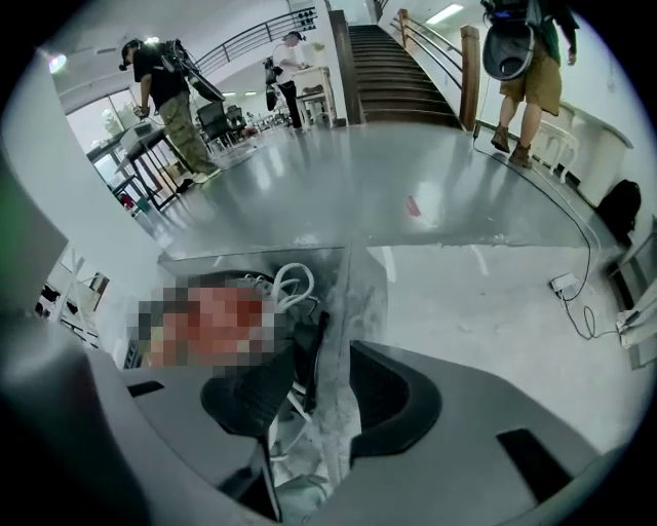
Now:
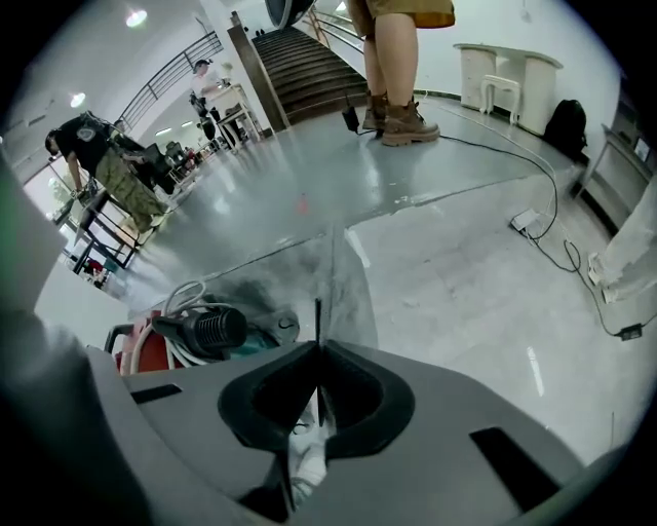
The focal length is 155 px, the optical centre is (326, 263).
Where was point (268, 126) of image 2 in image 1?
[343, 117]
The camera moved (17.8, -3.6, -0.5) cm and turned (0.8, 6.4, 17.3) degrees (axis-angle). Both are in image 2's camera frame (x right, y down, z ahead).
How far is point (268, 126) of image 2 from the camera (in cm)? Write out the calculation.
Same point in image 1: (343, 117)
Lens distortion: too large to triangulate
Estimated depth ≈ 125.9 cm
